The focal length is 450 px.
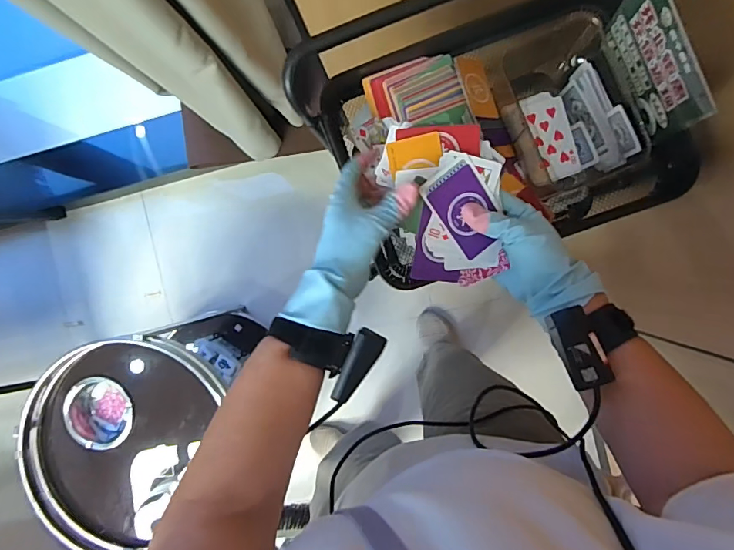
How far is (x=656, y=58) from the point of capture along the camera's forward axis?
452mm

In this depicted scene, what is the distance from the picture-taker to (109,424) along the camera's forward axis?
38.15 inches

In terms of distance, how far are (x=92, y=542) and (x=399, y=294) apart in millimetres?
914

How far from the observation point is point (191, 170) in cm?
127.7

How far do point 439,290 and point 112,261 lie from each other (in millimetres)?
1029

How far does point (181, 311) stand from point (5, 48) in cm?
106.1

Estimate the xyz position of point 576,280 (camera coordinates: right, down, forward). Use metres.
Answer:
(0.196, 0.005, 0.420)

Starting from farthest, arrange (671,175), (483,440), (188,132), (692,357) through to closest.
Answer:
1. (188,132)
2. (692,357)
3. (671,175)
4. (483,440)

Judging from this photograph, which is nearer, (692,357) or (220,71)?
(692,357)

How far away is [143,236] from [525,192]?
48.34 inches

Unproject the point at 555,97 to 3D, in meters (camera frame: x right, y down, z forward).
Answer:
(0.247, -0.233, 0.588)

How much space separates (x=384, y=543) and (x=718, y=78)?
61.5 cm

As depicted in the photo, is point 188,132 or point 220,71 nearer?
point 220,71

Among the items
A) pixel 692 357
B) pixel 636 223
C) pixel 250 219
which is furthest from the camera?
pixel 250 219

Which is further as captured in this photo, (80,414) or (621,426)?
(80,414)

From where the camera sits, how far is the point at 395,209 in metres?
0.421

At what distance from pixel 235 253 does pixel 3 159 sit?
85.7cm

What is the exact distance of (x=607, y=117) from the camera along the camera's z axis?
545 mm

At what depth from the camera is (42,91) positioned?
5.115 feet

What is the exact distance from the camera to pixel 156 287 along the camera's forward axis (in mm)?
1418

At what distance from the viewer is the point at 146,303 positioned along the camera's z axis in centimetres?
140.8

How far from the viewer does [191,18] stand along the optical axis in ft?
2.547

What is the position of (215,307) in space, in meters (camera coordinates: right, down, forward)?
(-0.495, 0.107, 1.468)
